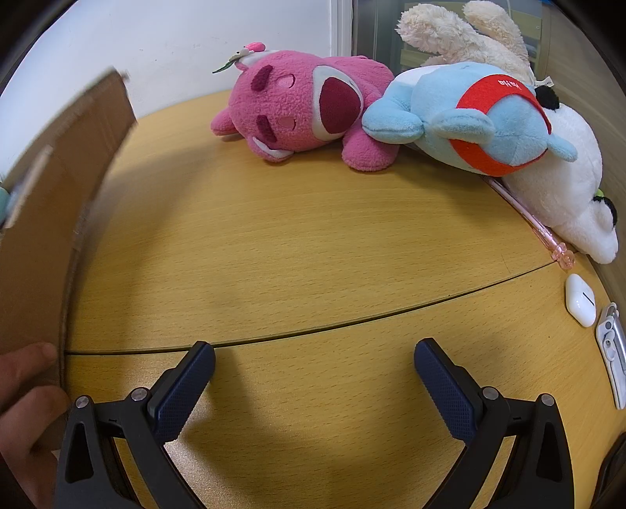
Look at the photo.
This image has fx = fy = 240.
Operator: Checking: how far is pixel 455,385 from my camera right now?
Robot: Maybe 6.4 cm.
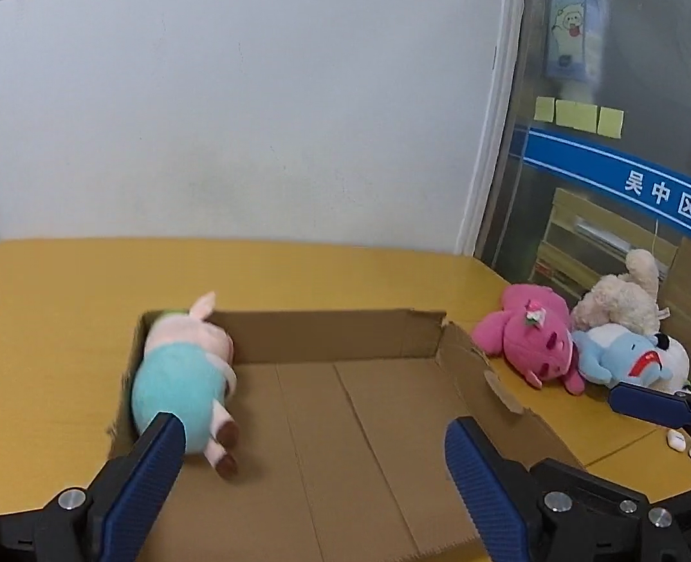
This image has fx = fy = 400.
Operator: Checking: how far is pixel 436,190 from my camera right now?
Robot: Maybe 107.9 cm.
